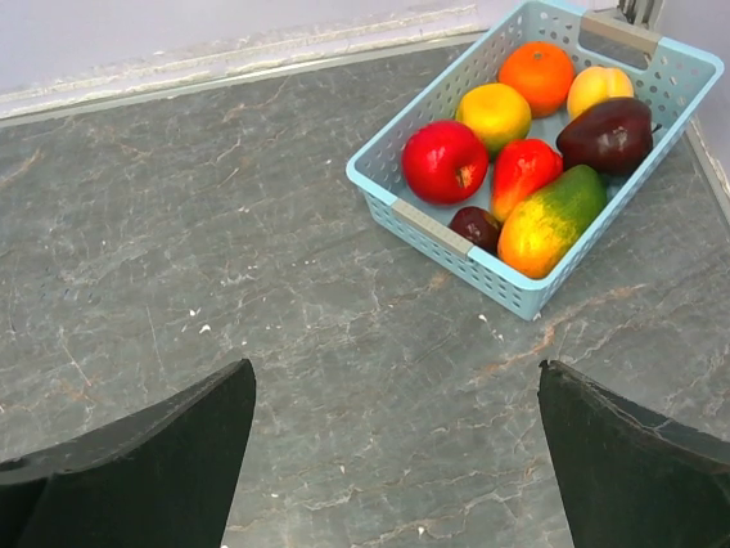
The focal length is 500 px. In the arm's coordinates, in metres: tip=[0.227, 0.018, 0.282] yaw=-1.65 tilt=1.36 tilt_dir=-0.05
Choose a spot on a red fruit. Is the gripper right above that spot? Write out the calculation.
Red fruit: pixel (445, 161)
Spot straight below the gripper: (453, 487)
Offset right in the image ≈ 0.012 m
Offset up in the image ≈ 0.269 m
Image right, in the arm's axes = (cos(yaw), sin(yaw)) = (cos(-1.65), sin(-1.65)) = (-0.079, -0.997)
Image up, in the arm's axes = (-sin(yaw), cos(yaw)) = (0.997, -0.079)
Move = offset right × image right + offset up × image up = 0.012 × (-0.079, -0.997) + 0.269 × (0.997, -0.079) = (0.267, -0.033) m
Target = tip + move = (0.227, 0.018) + (0.267, -0.033) = (0.494, -0.015) m
Distance to move = √(0.267² + (-0.033)²) = 0.269 m
Lined up (within 0.02 m)? 0.269 ≥ 0.02, so no
